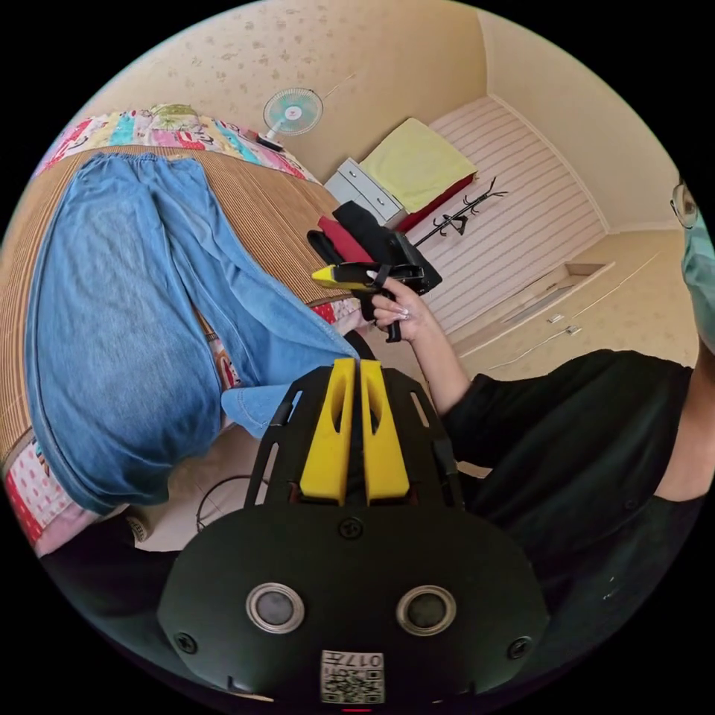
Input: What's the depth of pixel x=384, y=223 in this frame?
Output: 2.00 meters.
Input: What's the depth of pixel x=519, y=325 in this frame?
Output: 1.54 meters.
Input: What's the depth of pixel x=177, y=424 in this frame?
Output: 0.24 meters.
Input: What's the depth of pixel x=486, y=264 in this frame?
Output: 2.16 meters.
